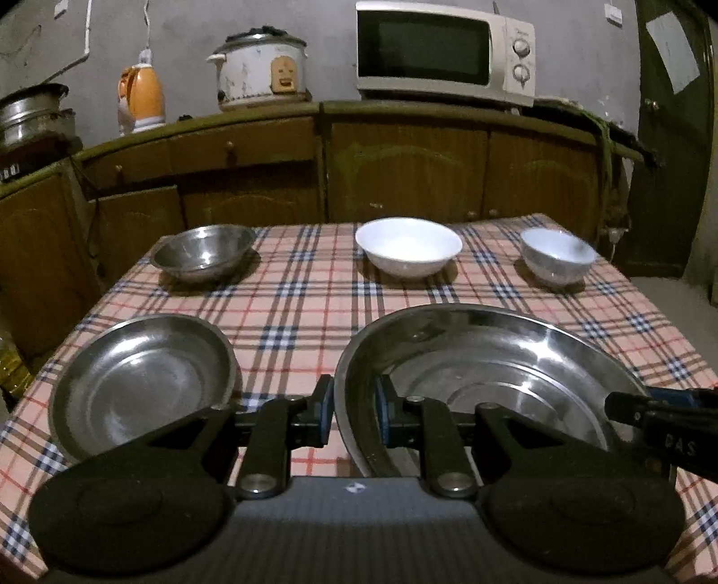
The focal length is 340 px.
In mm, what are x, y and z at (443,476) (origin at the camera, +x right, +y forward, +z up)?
(18, 62, -35)

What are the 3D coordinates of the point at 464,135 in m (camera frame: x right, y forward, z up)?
(0.242, 0.667, 0.392)

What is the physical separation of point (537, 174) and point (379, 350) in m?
0.745

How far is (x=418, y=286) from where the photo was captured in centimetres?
45.1

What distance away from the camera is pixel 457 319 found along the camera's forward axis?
0.246 meters

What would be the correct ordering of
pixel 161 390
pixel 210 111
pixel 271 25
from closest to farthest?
1. pixel 161 390
2. pixel 271 25
3. pixel 210 111

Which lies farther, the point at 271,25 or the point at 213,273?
the point at 271,25

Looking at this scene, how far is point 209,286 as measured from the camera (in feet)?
1.480

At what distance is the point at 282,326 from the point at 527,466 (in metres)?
0.343

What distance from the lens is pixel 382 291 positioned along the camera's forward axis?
44.1 centimetres

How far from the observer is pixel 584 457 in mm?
59

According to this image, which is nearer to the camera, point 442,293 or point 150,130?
point 442,293

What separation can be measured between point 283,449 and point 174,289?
0.455 m

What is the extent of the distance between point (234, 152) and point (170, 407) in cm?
61.8

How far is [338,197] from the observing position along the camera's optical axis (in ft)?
2.498

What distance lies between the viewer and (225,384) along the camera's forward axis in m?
0.275

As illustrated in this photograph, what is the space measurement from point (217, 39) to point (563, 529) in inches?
57.70

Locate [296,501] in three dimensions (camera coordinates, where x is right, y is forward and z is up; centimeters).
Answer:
(-1.2, 5.5, -3.6)

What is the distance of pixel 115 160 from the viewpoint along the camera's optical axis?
0.677 m

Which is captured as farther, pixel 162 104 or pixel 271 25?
pixel 271 25

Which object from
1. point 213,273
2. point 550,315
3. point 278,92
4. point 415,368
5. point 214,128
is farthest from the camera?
point 278,92

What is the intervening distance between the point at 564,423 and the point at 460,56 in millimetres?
818

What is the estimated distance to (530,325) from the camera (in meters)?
0.243
